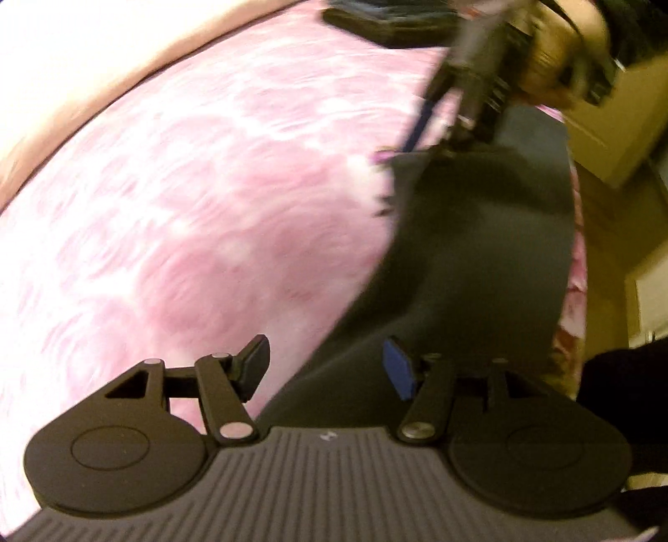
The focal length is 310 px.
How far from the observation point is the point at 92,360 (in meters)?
0.20

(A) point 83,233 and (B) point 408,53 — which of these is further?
(B) point 408,53

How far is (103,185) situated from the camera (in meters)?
0.29

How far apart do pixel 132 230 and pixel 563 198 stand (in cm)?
47.2

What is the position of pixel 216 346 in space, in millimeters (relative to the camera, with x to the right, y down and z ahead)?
(-88, 50, 216)

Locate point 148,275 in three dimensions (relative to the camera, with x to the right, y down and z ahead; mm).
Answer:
(-159, -3, 232)

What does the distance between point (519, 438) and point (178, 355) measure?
8.83 inches

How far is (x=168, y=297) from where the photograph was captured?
9.06 inches

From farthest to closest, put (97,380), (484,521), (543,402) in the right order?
(97,380), (543,402), (484,521)

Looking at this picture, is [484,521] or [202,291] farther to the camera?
[202,291]

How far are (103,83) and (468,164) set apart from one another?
1.858ft

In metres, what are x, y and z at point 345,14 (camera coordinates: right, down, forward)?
(0.021, -0.586, 0.504)

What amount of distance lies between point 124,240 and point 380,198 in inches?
9.89

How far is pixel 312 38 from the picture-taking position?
487 millimetres

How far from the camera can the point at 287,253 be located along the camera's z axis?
0.845 ft

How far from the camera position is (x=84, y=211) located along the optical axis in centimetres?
27.3

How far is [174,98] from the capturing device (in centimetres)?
37.3

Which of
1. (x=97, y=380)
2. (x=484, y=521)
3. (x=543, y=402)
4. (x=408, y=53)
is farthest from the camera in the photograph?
(x=408, y=53)

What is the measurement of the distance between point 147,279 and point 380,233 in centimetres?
20.8

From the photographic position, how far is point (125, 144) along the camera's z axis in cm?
32.9

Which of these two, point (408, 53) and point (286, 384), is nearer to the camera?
point (286, 384)

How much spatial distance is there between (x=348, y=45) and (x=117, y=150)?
44.8 centimetres

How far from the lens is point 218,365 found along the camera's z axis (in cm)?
9.4
